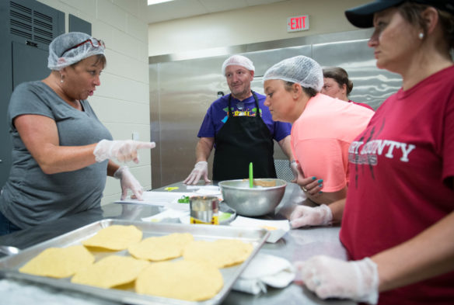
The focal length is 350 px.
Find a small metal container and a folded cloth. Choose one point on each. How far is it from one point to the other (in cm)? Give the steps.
Small metal container: at (204, 209), depth ≈ 100.8 cm
Folded cloth: at (265, 275), depth ≈ 74.2 cm
Gap across the image ≈ 17.6 cm
Depth gap = 100.8 − 74.2 = 26.6 cm
Distance = √(gap across the image² + depth gap²) = √(17.6² + 26.6²) = 31.9 cm
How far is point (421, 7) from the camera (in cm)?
80.4
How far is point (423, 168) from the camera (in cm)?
76.8
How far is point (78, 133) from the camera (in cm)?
135.3
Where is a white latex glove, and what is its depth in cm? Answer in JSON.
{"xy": [120, 150], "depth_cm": 123.8}
